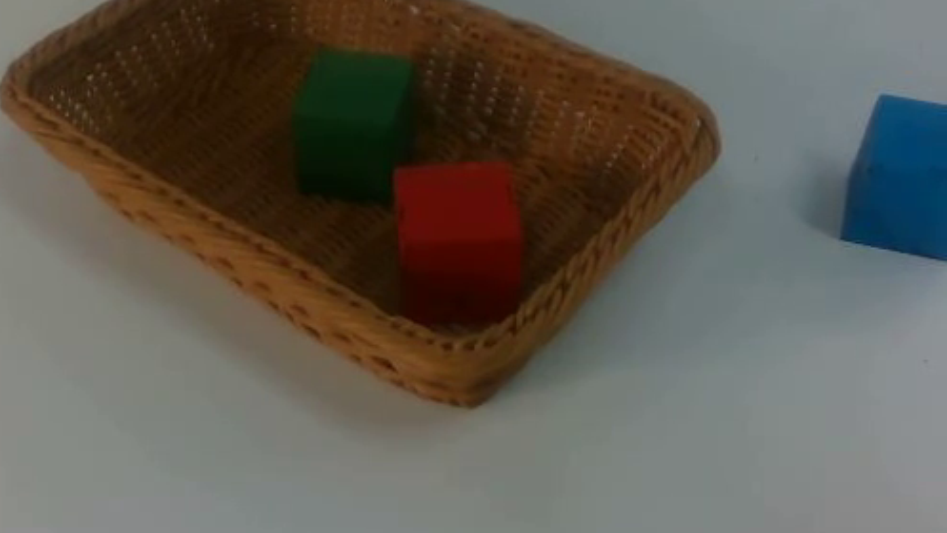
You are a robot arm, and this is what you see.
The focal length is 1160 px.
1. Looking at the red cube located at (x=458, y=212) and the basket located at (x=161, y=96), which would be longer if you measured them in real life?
basket
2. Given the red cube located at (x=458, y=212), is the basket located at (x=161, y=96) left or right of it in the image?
left
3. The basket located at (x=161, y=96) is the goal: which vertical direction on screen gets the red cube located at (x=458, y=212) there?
up
